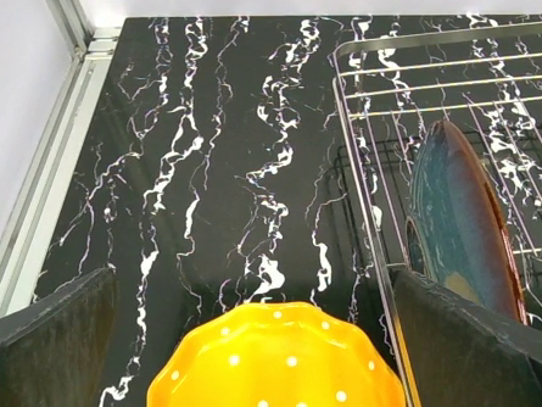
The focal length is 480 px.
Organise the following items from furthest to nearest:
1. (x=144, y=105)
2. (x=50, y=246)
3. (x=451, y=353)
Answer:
(x=144, y=105) > (x=50, y=246) > (x=451, y=353)

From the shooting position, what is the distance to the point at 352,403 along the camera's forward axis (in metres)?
0.356

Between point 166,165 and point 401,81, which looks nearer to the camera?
point 166,165

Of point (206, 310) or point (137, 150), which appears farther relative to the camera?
point (137, 150)

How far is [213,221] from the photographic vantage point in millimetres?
504

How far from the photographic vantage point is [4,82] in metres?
0.562

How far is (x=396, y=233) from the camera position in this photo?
486 mm

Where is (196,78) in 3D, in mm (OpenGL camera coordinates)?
(-98, 163, -629)

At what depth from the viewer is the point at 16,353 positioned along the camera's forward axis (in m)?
0.085

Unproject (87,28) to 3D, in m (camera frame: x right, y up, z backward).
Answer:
(-0.275, 0.260, -0.713)

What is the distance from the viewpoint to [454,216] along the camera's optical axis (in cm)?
25.9

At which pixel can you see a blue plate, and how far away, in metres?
(459, 213), 0.256 metres

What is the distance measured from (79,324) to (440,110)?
0.547 m

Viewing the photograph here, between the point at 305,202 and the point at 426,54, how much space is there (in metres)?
0.287

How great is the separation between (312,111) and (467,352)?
0.510m

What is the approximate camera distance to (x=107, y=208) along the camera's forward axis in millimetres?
519

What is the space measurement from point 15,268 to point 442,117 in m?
0.515

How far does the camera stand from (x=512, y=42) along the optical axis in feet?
2.104
